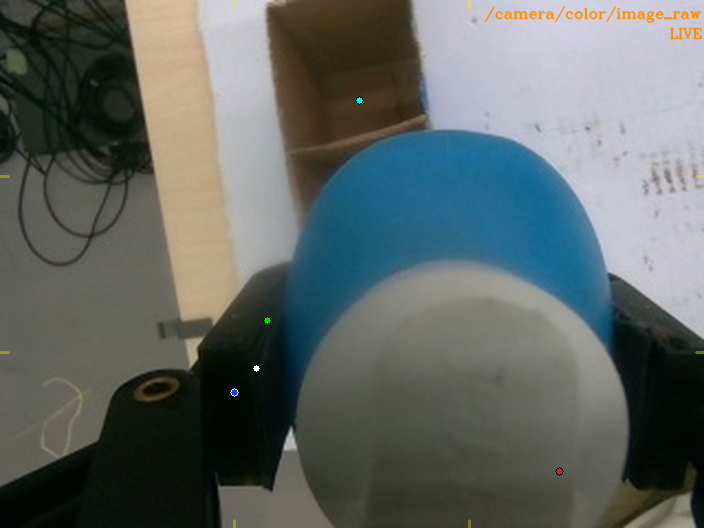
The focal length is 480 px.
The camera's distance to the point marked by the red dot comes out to 5.7 centimeters.
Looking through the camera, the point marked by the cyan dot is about 47.5 centimeters away.
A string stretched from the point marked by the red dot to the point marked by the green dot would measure 4.9 centimeters.
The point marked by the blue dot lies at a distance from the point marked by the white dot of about 0.5 centimeters.
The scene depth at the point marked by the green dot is 8.0 centimeters.
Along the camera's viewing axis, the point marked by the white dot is 7.2 centimeters out.
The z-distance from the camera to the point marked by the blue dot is 7.3 centimeters.
